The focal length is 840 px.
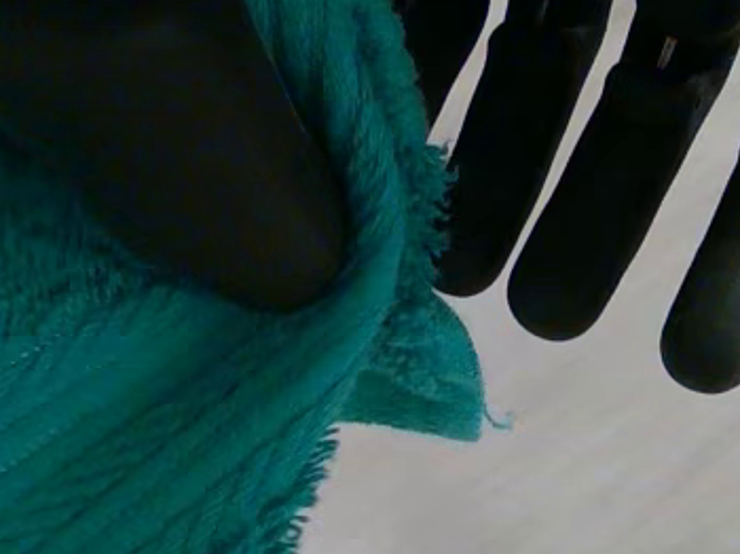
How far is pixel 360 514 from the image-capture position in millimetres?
534

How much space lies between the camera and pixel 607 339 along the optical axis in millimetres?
517

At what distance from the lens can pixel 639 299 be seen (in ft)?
1.687

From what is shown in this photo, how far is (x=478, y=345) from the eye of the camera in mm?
533

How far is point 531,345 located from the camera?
0.528 metres

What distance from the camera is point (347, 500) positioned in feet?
1.761

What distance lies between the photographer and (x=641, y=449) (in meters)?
0.501

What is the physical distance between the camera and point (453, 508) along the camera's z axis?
1.721 feet
